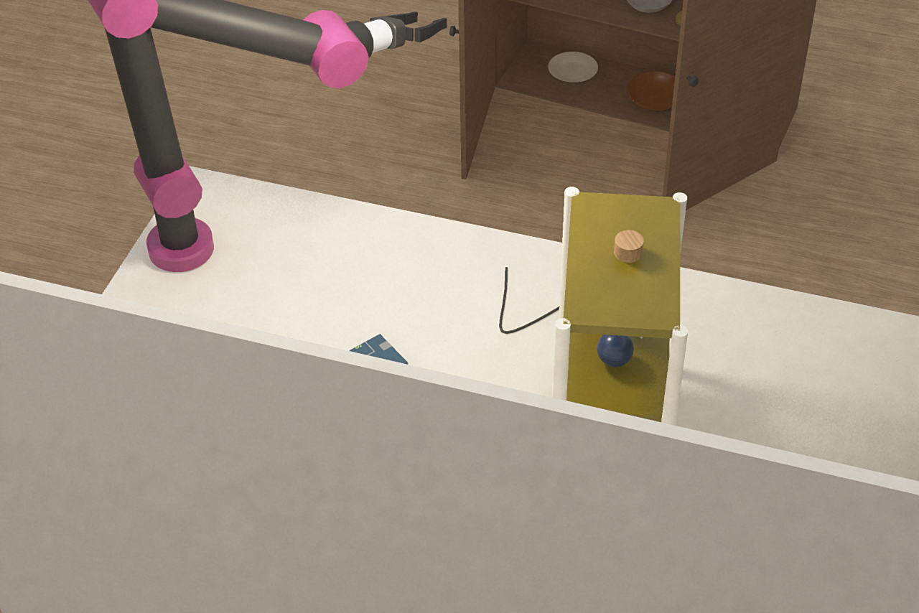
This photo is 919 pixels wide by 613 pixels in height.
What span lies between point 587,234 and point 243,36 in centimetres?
66.9

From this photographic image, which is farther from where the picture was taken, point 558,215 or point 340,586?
point 558,215

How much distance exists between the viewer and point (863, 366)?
2.698 meters

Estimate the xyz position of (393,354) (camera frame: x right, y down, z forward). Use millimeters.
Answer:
(-114, 83, 2692)

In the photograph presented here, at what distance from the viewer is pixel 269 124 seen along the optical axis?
4.484 meters

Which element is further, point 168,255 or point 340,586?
point 168,255

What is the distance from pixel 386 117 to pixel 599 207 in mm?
2176

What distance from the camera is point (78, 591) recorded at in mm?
2608

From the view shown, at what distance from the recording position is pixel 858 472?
1.828m

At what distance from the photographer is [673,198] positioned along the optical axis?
2.412m

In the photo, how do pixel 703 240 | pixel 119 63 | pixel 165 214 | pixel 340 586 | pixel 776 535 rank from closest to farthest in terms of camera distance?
pixel 776 535 → pixel 340 586 → pixel 119 63 → pixel 165 214 → pixel 703 240

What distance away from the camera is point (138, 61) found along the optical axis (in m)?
2.556

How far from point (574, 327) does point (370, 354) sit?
559 millimetres

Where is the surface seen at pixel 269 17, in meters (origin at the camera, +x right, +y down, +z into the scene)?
(-0.312, -0.475, 2.574)

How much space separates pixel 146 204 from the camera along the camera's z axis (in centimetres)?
425.7

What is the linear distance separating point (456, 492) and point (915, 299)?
2.232m

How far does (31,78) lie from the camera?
4.647 meters

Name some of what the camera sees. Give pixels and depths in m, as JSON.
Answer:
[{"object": "cylinder", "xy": [628, 246], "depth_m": 2.302}]
